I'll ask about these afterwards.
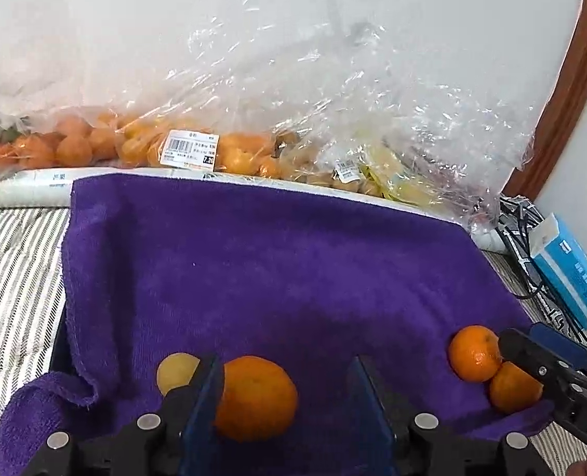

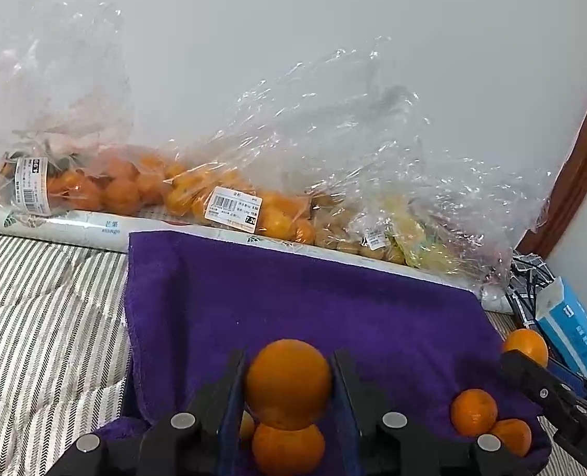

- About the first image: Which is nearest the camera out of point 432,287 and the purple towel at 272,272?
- the purple towel at 272,272
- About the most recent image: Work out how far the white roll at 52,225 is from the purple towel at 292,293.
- about 23.0cm
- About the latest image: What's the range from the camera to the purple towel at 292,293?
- about 27.1cm
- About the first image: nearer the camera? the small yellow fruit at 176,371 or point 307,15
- the small yellow fruit at 176,371
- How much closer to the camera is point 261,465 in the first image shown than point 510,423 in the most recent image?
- 6.1cm
